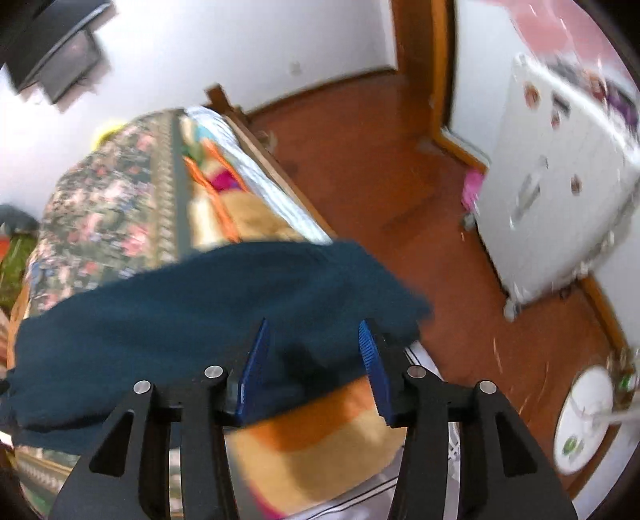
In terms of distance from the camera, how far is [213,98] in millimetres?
709

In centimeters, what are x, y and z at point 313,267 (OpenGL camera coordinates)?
(-0.1, -0.1, -20.2)

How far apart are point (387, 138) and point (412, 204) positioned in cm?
46.1

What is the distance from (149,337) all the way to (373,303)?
18.3cm

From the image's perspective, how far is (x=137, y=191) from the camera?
311mm

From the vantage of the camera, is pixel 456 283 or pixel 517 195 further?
pixel 456 283

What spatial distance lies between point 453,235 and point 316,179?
588mm

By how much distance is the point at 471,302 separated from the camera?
62.3cm

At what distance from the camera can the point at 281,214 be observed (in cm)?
34.4

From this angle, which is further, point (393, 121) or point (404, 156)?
point (393, 121)

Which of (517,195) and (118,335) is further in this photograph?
(517,195)

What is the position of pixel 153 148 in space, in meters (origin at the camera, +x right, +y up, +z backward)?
(-0.304, 0.222, -0.356)

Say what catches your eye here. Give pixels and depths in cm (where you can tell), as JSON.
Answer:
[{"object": "orange blanket", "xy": [320, 440], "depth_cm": 12.7}, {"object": "white cabinet", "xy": [560, 192]}, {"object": "red-brown floor", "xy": [380, 160], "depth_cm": 98.6}]

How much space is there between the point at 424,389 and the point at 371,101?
1664 mm

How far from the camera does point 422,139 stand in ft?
3.332

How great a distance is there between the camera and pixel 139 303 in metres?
0.181

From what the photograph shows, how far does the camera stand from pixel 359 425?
13.2cm

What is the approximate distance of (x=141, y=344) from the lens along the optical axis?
15.9cm
